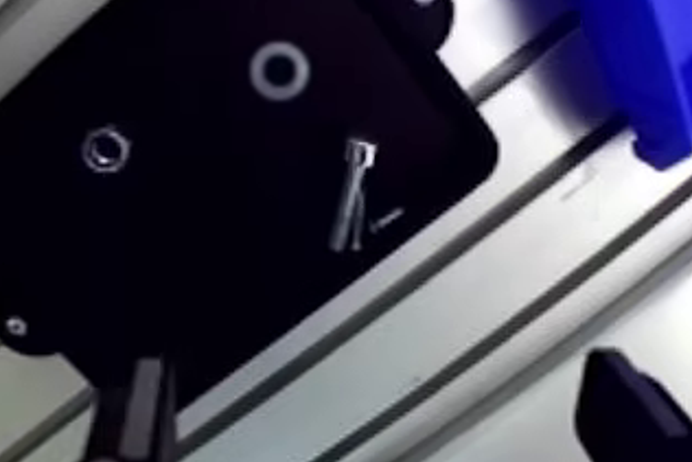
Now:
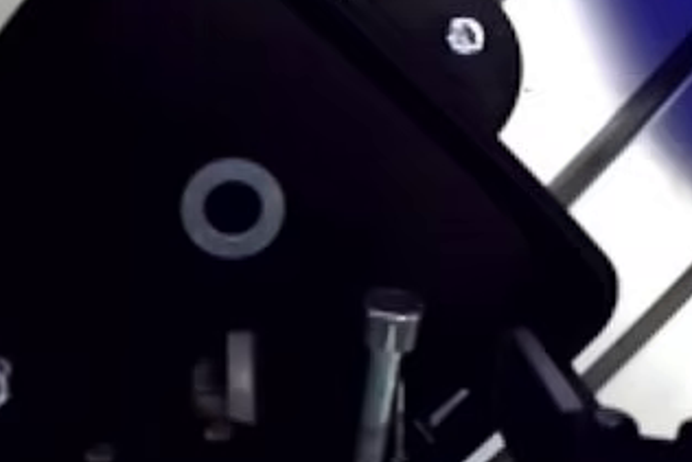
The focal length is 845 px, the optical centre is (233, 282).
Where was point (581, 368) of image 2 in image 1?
[470, 219]
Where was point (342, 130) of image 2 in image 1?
[347, 37]
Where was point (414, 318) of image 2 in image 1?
[373, 148]
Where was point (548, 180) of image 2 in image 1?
[463, 85]
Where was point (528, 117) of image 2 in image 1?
[455, 50]
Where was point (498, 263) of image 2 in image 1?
[427, 130]
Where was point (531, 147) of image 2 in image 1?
[454, 68]
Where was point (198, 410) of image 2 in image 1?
[237, 193]
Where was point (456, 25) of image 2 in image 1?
out of view
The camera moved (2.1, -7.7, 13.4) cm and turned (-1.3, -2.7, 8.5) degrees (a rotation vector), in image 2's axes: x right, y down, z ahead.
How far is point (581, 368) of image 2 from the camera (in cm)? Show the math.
Same point in image 1: (470, 219)
Lens distortion: too large to triangulate
Depth by eye ~ 21.8 cm
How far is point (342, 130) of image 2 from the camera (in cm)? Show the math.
Same point in image 1: (347, 37)
Lens distortion: too large to triangulate
Depth by eye ~ 18.4 cm
